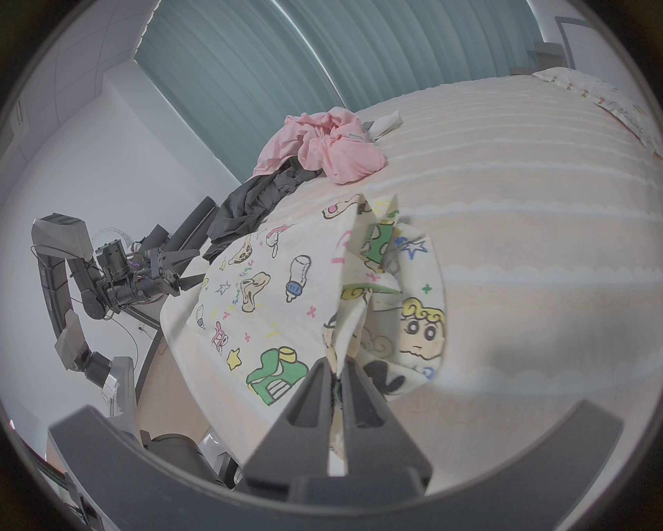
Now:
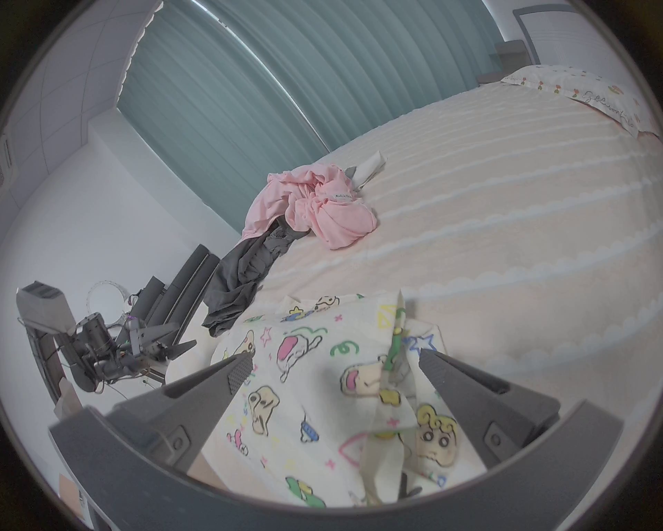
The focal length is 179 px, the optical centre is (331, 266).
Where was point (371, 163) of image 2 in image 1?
[388, 119]
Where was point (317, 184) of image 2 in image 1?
[333, 127]
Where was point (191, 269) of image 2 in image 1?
[196, 220]
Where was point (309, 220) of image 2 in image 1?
[321, 153]
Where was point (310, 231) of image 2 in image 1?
[320, 171]
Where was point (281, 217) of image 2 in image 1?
[293, 157]
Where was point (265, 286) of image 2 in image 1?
[269, 219]
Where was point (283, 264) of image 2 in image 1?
[289, 201]
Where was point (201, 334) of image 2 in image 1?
[201, 268]
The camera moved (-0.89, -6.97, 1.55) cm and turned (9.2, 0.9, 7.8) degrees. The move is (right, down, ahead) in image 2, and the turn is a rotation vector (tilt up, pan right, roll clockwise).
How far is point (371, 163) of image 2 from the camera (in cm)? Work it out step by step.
Same point in image 1: (388, 119)
Lens distortion: too large to triangulate
Depth ≈ 42.6 cm
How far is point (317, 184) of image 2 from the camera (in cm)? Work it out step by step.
Same point in image 1: (333, 127)
Lens distortion: too large to triangulate
Depth ≈ 36.1 cm
